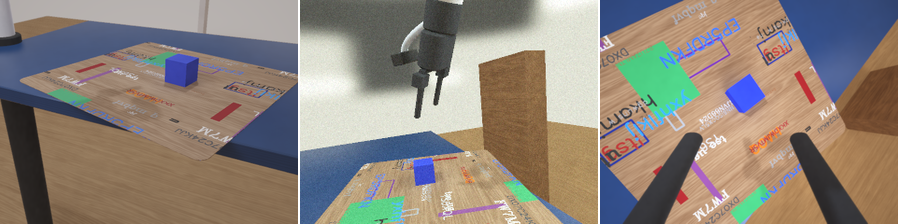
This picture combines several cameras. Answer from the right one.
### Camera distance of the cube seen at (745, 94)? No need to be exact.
0.24 m

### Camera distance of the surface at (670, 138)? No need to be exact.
0.25 m

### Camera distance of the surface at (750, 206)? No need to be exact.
0.29 m

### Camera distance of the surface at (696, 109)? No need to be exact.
0.26 m

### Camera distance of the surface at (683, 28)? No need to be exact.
0.25 m

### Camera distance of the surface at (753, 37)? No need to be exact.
0.29 m

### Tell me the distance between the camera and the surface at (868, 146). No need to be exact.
1.61 m

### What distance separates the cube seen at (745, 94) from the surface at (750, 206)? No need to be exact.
0.23 m

